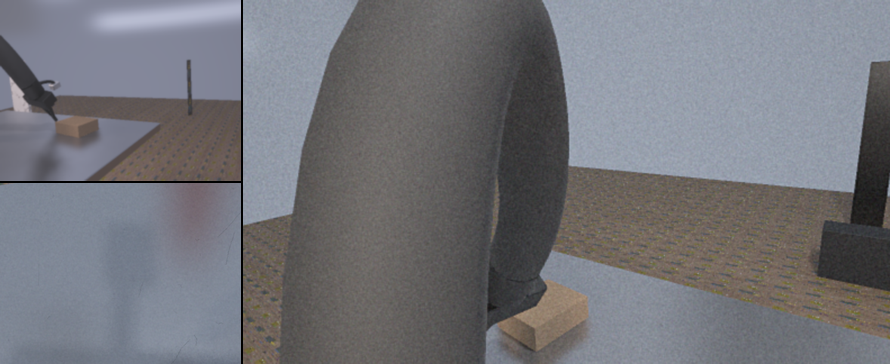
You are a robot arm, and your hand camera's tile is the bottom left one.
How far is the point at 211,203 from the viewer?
17.9 centimetres

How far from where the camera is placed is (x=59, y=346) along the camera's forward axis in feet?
0.542

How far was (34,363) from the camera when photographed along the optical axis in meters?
0.165

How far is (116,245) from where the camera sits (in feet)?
0.598

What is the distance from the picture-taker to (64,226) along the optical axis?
196 millimetres

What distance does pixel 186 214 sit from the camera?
180mm

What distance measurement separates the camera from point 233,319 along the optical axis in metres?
0.149

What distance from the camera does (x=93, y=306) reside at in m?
0.170

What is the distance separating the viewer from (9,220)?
0.207 metres
